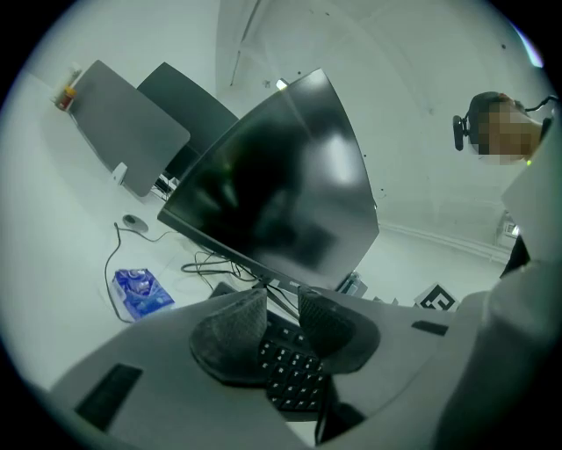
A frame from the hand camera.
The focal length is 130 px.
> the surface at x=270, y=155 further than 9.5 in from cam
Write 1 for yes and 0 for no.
0
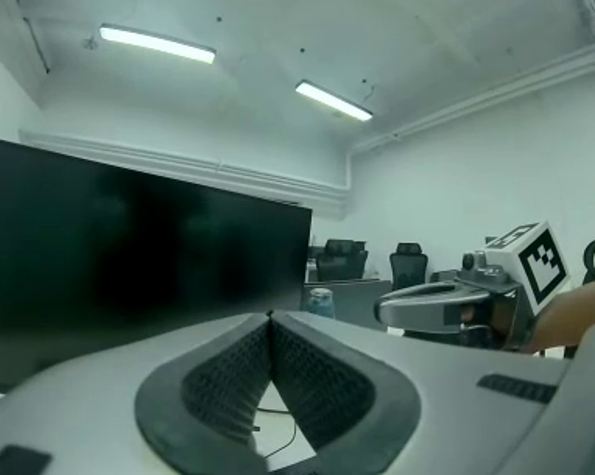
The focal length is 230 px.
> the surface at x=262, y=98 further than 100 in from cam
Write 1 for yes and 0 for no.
1
